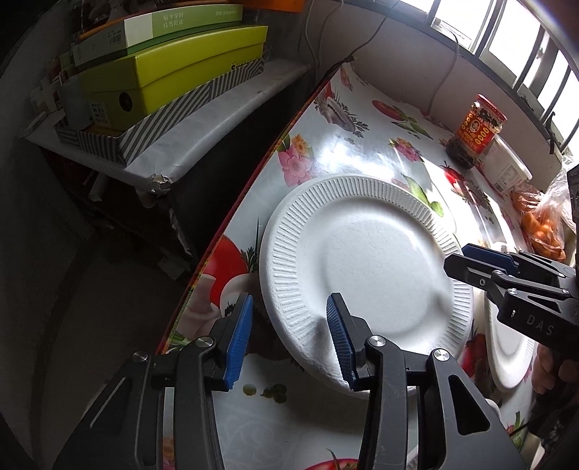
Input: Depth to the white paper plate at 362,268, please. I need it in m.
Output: approximately 0.149 meters
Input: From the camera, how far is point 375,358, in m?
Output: approximately 0.068 meters
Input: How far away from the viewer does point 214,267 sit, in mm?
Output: approximately 123 millimeters
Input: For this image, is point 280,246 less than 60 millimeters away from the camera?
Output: no
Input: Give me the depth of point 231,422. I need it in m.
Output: approximately 0.093 meters
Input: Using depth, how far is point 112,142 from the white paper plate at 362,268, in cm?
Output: approximately 24.8 centimeters
